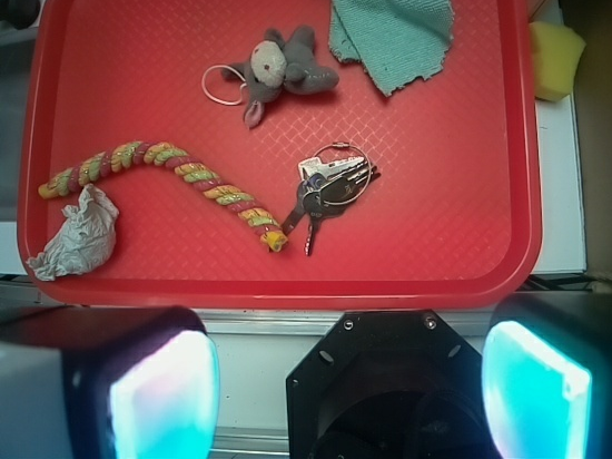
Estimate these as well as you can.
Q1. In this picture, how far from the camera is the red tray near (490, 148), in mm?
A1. It's roughly 292 millimetres from the lens.

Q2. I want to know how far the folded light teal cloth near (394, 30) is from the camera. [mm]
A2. 293 millimetres.

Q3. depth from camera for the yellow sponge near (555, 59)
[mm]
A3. Roughly 279 millimetres from the viewpoint.

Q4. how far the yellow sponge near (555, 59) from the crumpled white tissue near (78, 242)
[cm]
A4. Roughly 40.0 centimetres in a straight line.

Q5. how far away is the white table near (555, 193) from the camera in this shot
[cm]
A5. Maybe 29.0 centimetres.

